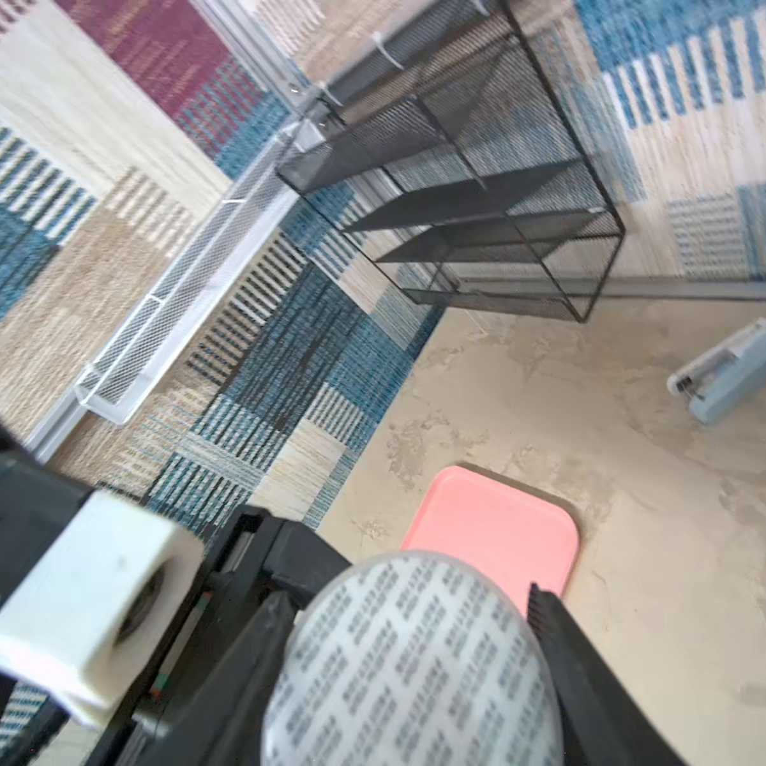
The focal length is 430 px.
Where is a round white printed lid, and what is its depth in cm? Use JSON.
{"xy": [415, 674], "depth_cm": 7.4}
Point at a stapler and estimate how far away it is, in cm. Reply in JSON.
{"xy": [731, 371], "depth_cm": 40.9}
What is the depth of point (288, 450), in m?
0.762
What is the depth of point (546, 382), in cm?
58.6
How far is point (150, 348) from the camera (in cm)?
55.7
